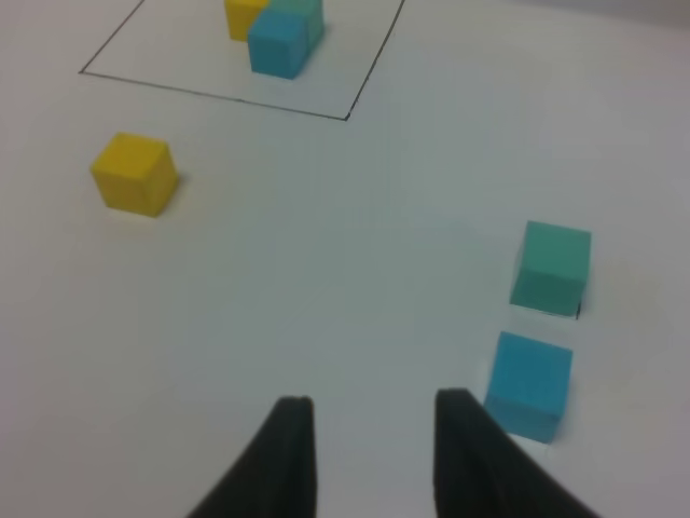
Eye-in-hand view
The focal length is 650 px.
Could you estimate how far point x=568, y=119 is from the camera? around 52.4 centimetres
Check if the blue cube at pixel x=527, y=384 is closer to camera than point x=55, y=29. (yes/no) yes
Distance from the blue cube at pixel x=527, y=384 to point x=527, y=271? around 7.7 centimetres
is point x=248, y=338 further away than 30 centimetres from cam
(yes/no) yes
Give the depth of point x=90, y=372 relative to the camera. around 37.9 centimetres
